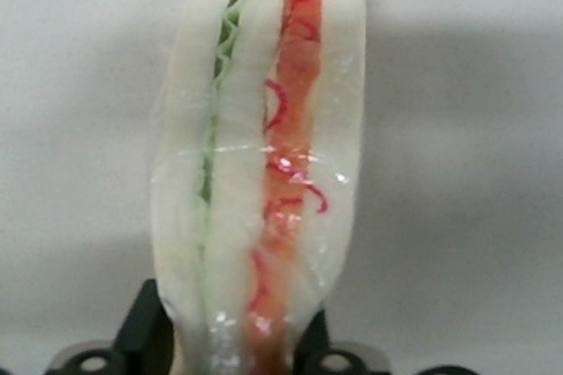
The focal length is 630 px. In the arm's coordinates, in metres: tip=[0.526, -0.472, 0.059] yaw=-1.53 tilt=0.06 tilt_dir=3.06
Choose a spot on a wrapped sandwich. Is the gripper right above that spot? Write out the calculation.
Wrapped sandwich: at (261, 170)
Going straight down, the gripper lands at: (234, 312)
Offset right in the picture ≈ 0.009 m
Offset up in the picture ≈ 0.042 m
Picture right, in the arm's axes = (cos(yaw), sin(yaw)) = (cos(-1.53), sin(-1.53)) = (0.041, -0.999)
Picture up, in the arm's axes = (-sin(yaw), cos(yaw)) = (0.999, 0.041)
Move = offset right · picture right + offset up · picture up = 0.009 · (0.041, -0.999) + 0.042 · (0.999, 0.041) = (0.042, -0.007) m
New position = tip + move = (0.526, -0.472) + (0.042, -0.007) = (0.568, -0.479) m
Length of the move = √(0.042² + (-0.007)²) = 0.043 m
Lined up (within 0.02 m)? 0.043 ≥ 0.02, so no
